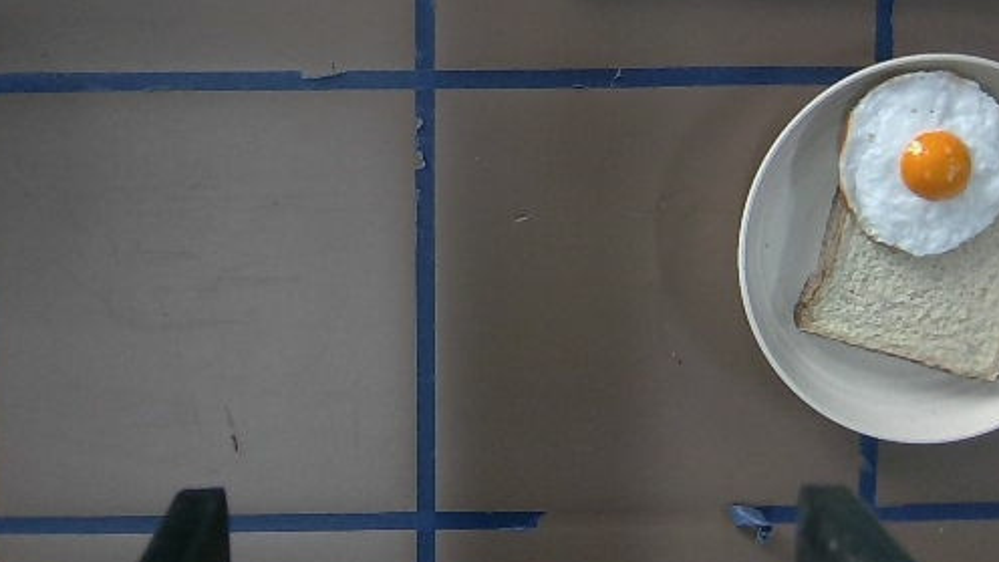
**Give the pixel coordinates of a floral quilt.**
No floral quilt visible

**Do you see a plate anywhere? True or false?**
True

